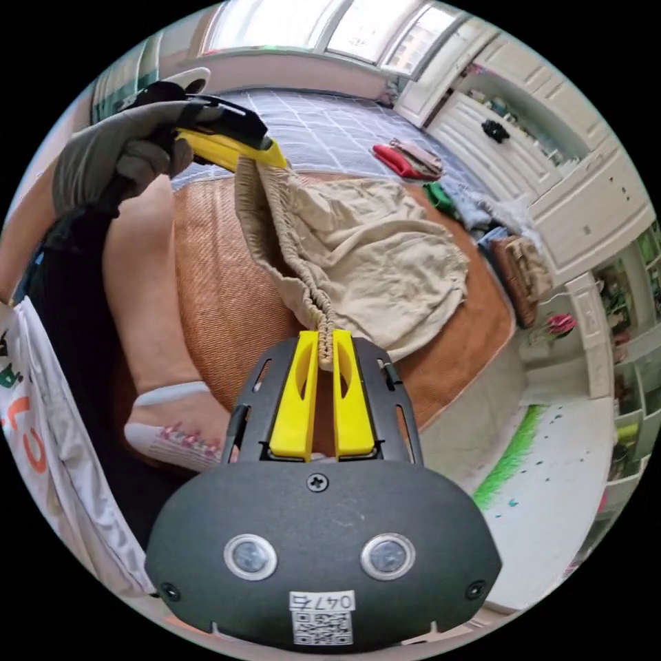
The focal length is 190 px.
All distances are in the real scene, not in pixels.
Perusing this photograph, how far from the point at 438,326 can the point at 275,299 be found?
315mm

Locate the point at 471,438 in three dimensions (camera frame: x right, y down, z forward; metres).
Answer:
(0.892, 0.653, 0.913)

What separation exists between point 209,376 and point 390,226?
450mm

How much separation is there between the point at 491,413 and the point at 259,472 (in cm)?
160.3

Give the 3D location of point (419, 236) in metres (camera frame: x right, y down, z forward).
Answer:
(0.225, -0.246, 0.419)

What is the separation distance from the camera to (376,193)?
46.1cm

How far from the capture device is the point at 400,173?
54.9 cm

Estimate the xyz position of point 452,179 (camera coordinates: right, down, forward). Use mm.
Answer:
(680, -864, 733)

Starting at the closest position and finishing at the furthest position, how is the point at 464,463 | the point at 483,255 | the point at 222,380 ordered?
1. the point at 222,380
2. the point at 483,255
3. the point at 464,463

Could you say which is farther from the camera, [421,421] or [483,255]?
[483,255]

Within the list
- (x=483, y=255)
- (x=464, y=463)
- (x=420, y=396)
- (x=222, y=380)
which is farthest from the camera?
(x=464, y=463)

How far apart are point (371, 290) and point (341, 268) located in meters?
0.07

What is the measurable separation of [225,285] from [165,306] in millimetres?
101

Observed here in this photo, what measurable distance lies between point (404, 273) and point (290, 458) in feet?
1.27

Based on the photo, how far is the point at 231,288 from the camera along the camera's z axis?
0.27 meters

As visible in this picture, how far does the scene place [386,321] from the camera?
31.8 centimetres

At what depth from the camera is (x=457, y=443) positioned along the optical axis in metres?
0.88

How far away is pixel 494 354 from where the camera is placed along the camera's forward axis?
433mm

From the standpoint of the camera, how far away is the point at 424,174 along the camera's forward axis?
1.894 ft

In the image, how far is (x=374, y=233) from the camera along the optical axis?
361 millimetres

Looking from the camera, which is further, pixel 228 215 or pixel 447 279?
pixel 447 279

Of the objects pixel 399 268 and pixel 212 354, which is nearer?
pixel 212 354

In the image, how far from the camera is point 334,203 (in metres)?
0.36
